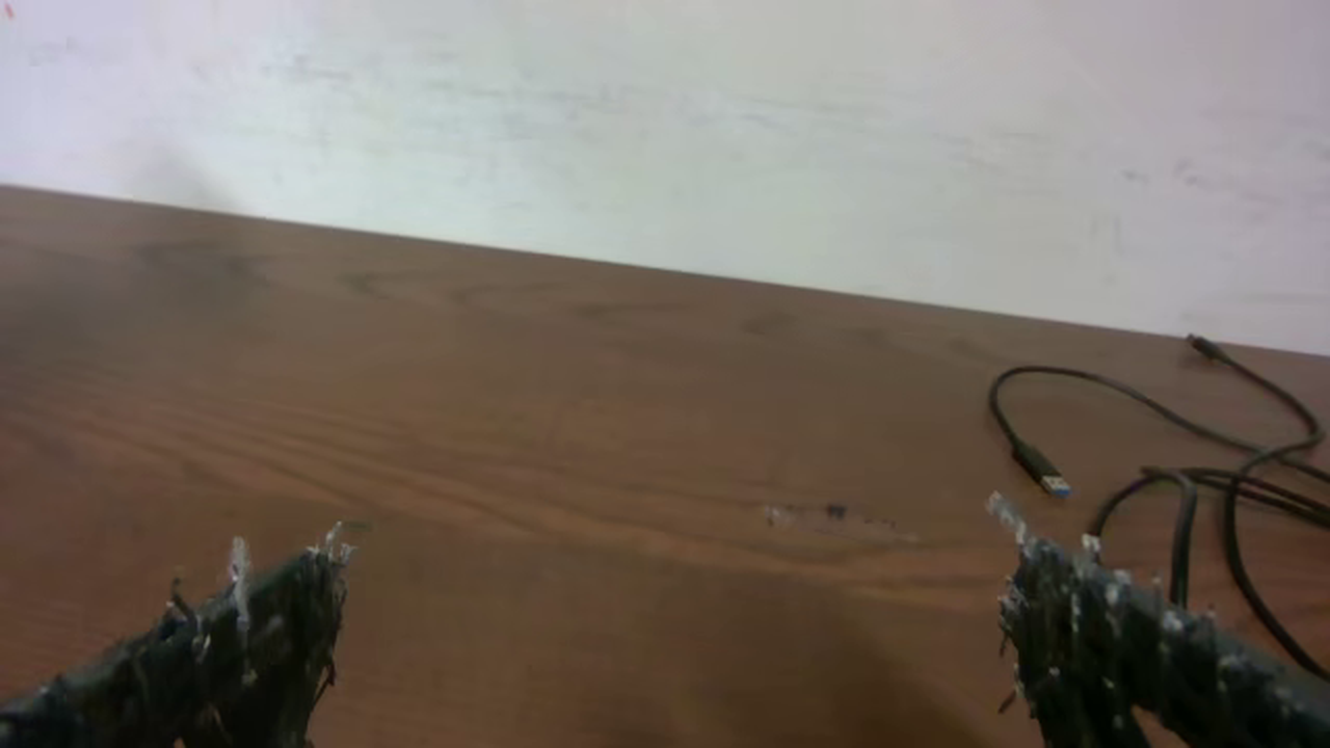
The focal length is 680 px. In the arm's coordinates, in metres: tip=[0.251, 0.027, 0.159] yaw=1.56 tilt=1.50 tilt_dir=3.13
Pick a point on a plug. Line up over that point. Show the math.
Plug: pixel (1044, 476)
Spot straight below the gripper: below the picture
Offset right in the picture: about 0.233 m
Offset up in the picture: about 0.252 m
Picture right, in the arm's axes = (cos(yaw), sin(yaw)) = (cos(1.56), sin(1.56)) = (0.011, 1.000)
Picture up, in the arm's axes = (-sin(yaw), cos(yaw)) = (-1.000, 0.011)
Move = offset right * picture right + offset up * picture up = 0.233 * (0.011, 1.000) + 0.252 * (-1.000, 0.011) = (-0.249, 0.236) m
Target = tip + move = (0.251, 0.027) + (-0.249, 0.236) = (0.002, 0.263) m
Distance to move = sqrt((-0.249)^2 + 0.236^2) = 0.343 m
Already lined up (within 0.02 m)? 0.343 >= 0.02, so no
